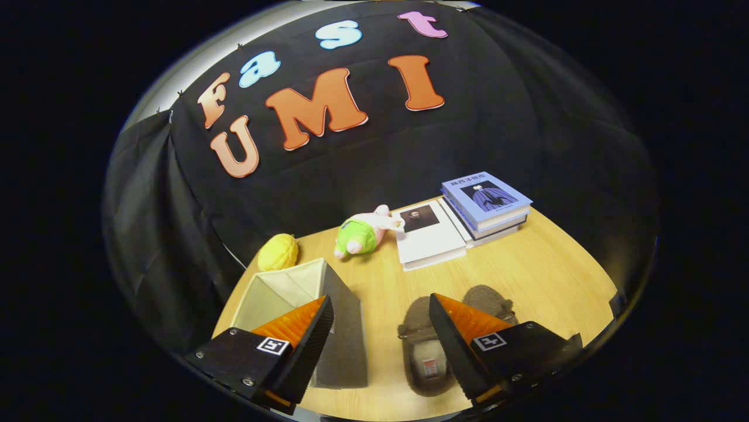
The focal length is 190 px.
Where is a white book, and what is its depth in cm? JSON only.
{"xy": [427, 234], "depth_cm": 48.6}
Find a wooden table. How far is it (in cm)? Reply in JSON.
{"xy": [526, 275], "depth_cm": 28.8}
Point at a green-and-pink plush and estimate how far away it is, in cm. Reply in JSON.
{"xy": [361, 232], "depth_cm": 48.7}
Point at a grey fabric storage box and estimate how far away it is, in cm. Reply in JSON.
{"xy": [345, 329], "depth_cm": 25.2}
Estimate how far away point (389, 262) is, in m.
0.49
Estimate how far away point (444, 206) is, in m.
0.58
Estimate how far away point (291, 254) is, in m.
0.60
